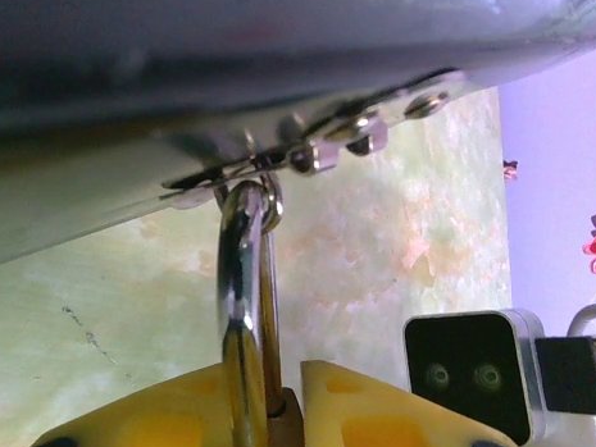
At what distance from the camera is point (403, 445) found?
0.073 meters

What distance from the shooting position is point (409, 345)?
0.620ft

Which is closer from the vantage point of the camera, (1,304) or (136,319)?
(1,304)

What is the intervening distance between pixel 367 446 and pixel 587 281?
25.86 inches

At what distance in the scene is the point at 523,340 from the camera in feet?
0.550

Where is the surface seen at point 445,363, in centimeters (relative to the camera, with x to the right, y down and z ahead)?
(5.1, 4.8, 18.0)

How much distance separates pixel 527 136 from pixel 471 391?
0.614 m

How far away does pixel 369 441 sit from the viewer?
0.236 feet

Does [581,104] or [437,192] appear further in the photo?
[581,104]

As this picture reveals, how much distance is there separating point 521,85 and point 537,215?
7.53 inches

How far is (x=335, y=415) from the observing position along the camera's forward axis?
71 millimetres

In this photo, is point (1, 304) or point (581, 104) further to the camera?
point (581, 104)

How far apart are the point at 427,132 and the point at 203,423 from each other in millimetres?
382

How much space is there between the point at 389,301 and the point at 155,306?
188 mm

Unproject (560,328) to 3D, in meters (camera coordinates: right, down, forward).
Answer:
(0.319, 0.127, 0.639)

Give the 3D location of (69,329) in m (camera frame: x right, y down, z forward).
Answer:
(-0.066, 0.031, 0.142)

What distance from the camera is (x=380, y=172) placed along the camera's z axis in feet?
1.087

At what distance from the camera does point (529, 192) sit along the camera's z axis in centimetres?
68.7

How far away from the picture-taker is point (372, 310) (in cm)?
30.4

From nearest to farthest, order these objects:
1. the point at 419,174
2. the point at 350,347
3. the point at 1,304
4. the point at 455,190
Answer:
the point at 1,304, the point at 350,347, the point at 419,174, the point at 455,190

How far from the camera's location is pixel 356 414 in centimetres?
7.2

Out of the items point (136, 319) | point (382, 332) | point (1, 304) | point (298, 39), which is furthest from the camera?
point (382, 332)

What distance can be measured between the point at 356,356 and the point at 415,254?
113 mm
